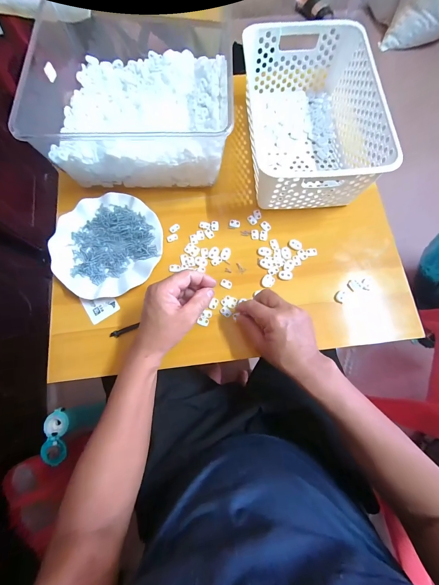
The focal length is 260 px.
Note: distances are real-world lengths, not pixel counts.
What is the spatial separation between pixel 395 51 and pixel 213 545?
198.5cm

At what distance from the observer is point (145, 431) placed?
1.128 ft

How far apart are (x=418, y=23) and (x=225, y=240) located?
1.60 meters

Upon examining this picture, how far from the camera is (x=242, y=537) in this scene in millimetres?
240

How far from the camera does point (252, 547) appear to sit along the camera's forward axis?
228mm

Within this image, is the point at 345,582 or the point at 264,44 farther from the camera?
the point at 264,44

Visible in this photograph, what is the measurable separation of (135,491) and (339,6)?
2.24 m

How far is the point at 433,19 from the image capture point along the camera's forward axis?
1.12 m

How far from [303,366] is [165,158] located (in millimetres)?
368

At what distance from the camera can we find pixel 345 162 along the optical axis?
487 millimetres

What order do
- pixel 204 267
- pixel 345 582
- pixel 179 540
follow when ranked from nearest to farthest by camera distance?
pixel 345 582 < pixel 179 540 < pixel 204 267

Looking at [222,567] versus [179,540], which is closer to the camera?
[222,567]

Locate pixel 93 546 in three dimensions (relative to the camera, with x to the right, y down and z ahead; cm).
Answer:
(-13.0, 26.2, 26.6)

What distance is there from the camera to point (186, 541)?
9.76 inches

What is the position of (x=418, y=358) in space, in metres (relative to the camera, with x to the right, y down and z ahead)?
(0.665, 0.222, 0.860)

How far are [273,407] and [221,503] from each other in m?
0.20

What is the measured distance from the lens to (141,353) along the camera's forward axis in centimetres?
32.0

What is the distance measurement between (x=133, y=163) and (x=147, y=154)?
0.089 feet

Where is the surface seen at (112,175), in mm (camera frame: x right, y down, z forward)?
(-184, -202, 444)

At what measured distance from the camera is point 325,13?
1293 mm

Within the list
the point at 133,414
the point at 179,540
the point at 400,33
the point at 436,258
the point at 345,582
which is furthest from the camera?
the point at 400,33

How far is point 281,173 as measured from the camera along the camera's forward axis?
1.610ft

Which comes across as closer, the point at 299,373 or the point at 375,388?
the point at 299,373
